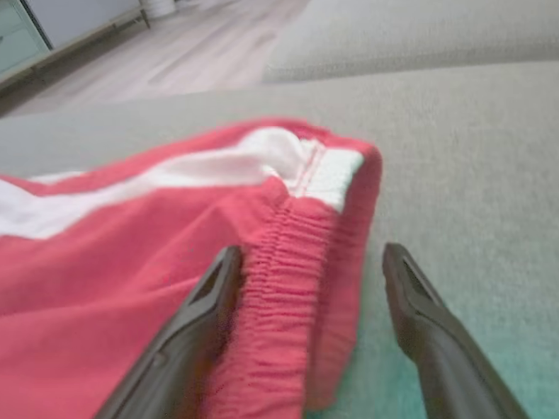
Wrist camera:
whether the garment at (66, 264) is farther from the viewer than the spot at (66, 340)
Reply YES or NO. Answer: YES
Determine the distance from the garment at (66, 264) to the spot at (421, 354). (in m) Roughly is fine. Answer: about 0.14 m
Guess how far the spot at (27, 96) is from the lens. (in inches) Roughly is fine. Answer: about 81 in
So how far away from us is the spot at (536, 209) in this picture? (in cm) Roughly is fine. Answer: about 13 cm
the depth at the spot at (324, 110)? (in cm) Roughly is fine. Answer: about 25 cm
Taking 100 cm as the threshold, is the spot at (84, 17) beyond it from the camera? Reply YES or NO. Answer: YES
